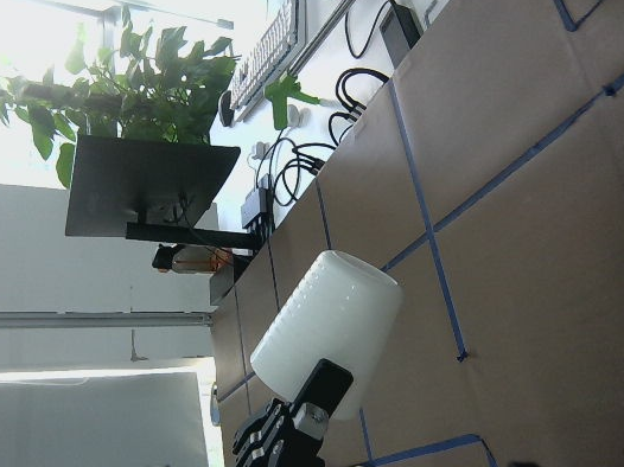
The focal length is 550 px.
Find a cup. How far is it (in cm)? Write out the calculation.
Location: (328, 324)
Opposite edges: (302, 387), (356, 258)
Span in pixels = √((356 − 302)² + (387 − 258)²) = 140 px
Physical span ≈ 8.5 cm
Depth = focal length × physical span ÷ span in pixels = 550 × 8.5 ÷ 140 = 33.4 cm
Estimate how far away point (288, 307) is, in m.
0.340
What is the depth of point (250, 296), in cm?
124.4
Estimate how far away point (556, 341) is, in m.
0.502
